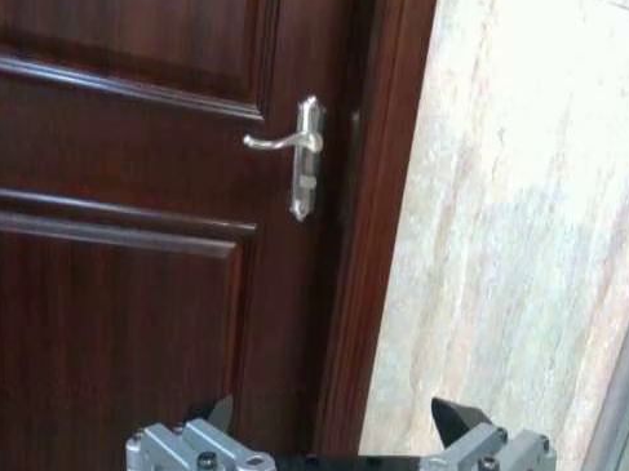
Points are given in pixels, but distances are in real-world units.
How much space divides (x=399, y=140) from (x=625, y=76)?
407 mm

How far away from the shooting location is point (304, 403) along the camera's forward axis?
801mm

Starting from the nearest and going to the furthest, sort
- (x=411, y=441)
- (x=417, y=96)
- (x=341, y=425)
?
(x=417, y=96) < (x=341, y=425) < (x=411, y=441)

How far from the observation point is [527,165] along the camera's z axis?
711 millimetres

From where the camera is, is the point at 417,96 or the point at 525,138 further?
the point at 525,138

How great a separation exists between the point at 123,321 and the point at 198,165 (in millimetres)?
252

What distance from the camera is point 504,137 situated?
0.695 meters

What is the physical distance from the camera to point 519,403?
0.807 metres

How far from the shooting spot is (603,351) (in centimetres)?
81.5

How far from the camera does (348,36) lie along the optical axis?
707 millimetres

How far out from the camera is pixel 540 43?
674mm

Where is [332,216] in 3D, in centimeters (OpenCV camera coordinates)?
(3.1, -2.4, 73.4)

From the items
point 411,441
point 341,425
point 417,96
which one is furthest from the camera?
point 411,441

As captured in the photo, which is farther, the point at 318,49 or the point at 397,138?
the point at 318,49

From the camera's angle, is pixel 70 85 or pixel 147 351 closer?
pixel 70 85

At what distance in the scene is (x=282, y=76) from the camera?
705 mm

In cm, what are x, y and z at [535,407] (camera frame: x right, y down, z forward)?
(43.3, 25.3, 81.5)

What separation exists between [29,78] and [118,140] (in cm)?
13.8

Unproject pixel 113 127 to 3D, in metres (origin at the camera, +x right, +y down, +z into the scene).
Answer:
(-0.318, -0.128, 0.675)

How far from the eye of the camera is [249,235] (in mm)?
749

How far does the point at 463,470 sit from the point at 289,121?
62.3 centimetres

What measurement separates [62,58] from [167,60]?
0.499 ft

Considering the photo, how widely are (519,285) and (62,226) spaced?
0.788 meters
